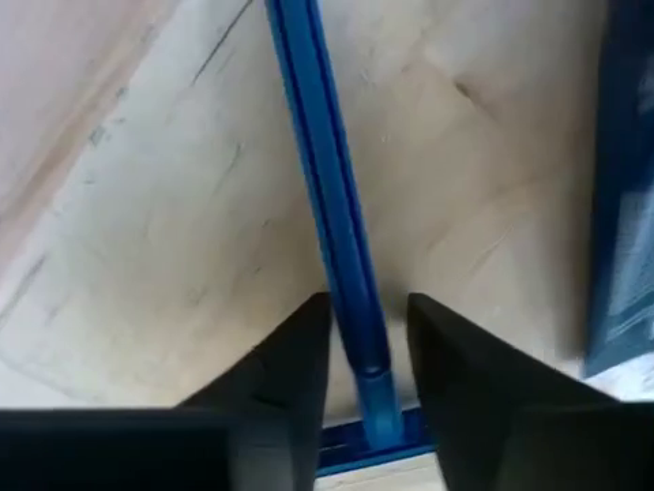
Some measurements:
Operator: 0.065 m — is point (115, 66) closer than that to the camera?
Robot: no
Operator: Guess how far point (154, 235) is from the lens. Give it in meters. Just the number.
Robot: 0.094
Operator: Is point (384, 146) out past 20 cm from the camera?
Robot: no
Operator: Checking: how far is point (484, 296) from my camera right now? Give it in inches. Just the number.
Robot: 4.0
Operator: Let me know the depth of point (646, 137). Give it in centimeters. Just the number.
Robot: 8.0
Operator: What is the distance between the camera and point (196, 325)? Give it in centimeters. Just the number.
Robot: 10.0
